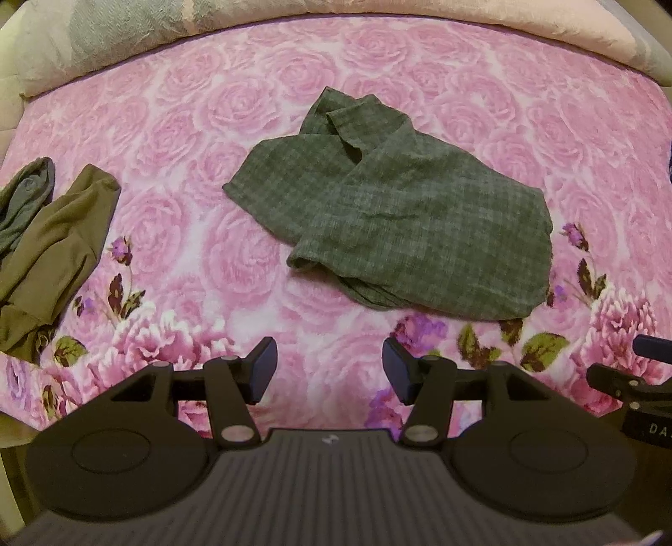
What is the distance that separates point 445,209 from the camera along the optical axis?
31.2 centimetres

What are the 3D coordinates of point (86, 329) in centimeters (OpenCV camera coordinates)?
(-33.6, 9.3, 33.0)

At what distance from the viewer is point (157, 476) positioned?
42 mm

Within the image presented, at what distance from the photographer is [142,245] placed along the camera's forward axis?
360 millimetres

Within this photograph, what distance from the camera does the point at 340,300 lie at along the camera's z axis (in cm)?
33.0

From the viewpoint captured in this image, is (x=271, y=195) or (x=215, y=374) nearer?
(x=215, y=374)

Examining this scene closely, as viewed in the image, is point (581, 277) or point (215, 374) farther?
point (581, 277)

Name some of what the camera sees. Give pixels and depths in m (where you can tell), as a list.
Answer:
- bed (176,139): 0.406 m
- olive garment (55,261)
- green checked garment (402,219): 0.301 m
- grey-green garment (23,201)

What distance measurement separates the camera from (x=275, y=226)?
1.121ft

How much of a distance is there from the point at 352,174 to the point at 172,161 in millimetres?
263

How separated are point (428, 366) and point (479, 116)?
0.442 m

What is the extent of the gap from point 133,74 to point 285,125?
407 millimetres

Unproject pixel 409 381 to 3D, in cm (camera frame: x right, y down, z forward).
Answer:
(2.6, 3.8, 9.3)

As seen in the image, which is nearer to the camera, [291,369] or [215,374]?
[215,374]

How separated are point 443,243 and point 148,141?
450 millimetres

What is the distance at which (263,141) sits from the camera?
1.219 feet

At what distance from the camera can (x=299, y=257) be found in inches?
11.30

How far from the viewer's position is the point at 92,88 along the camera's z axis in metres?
0.468
